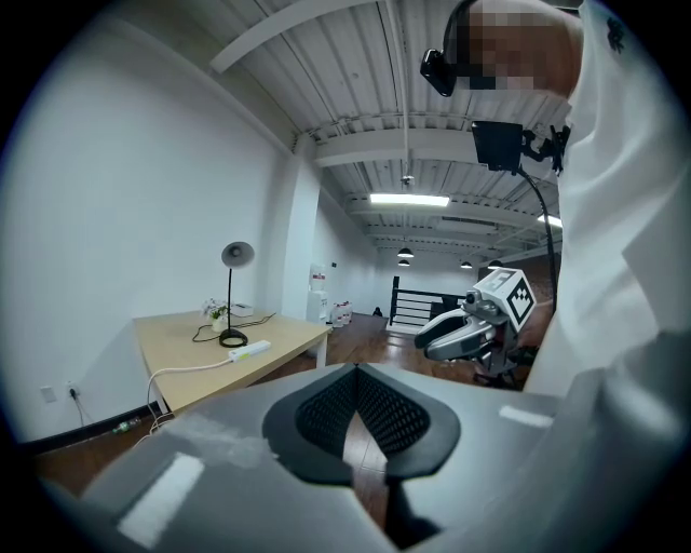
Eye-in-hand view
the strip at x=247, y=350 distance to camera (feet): 1.9
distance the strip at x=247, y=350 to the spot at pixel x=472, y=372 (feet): 8.5
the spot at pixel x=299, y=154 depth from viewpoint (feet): 5.5
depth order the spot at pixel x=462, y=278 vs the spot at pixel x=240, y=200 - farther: spot at pixel x=462, y=278
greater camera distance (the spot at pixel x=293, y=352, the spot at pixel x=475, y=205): spot at pixel x=475, y=205
